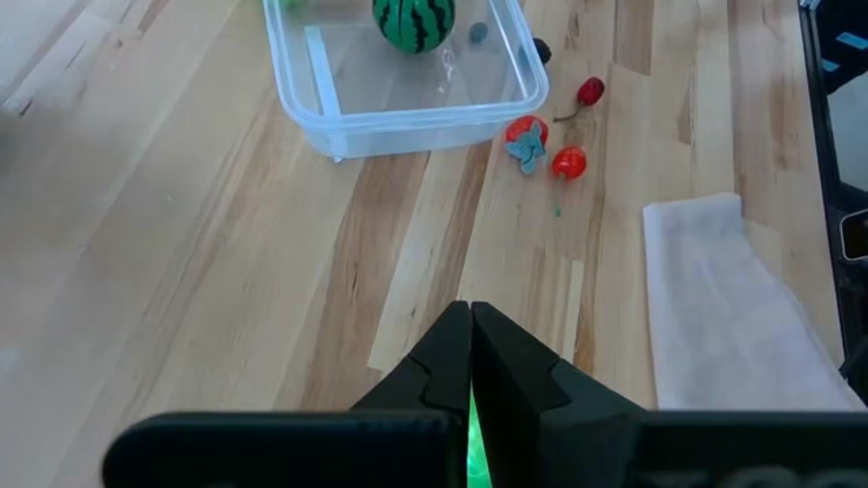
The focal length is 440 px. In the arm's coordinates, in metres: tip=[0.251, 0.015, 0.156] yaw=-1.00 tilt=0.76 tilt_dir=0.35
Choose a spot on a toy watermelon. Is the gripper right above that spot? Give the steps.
Toy watermelon: pixel (414, 21)
Spot straight below the gripper: (397, 385)
Gap right in the picture: about -0.004 m
Gap up in the picture: about 0.242 m
Picture right, in the arm's axes = (cos(yaw), sin(yaw)) = (cos(-1.00), sin(-1.00)) = (0.540, -0.841)
Picture up, in the arm's axes = (-sin(yaw), cos(yaw)) = (0.841, 0.540)
Move = gap right * picture right + gap up * picture up = -0.004 * (0.540, -0.841) + 0.242 * (0.841, 0.540) = (0.201, 0.134) m
New position = tip + move = (0.251, 0.015) + (0.201, 0.134) = (0.452, 0.149) m
Distance to move = sqrt(0.201^2 + 0.134^2) = 0.242 m
Lined up (within 0.02 m)? 0.242 >= 0.02, so no
